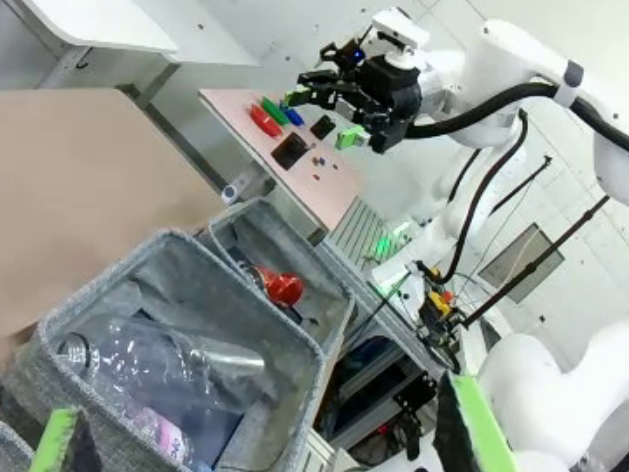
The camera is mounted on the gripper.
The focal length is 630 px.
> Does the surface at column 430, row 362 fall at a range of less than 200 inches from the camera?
yep
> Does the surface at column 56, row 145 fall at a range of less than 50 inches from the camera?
yep
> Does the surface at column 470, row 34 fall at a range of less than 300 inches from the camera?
yep
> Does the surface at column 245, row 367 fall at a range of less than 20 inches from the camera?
nope
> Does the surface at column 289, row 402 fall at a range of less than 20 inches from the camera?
nope
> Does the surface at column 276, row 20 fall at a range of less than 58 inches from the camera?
nope
